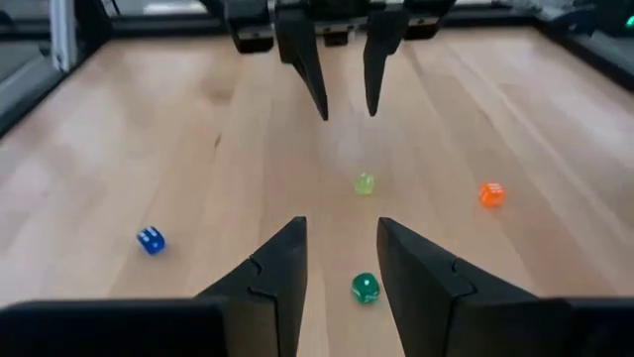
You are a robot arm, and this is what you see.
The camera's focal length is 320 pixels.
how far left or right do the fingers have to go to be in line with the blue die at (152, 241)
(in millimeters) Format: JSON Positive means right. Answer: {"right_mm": -128}
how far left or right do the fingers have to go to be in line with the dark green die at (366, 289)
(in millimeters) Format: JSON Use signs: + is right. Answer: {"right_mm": 21}
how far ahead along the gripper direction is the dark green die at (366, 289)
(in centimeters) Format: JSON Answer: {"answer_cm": 6.9}
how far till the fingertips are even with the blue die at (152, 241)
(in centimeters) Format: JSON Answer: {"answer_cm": 10.3}
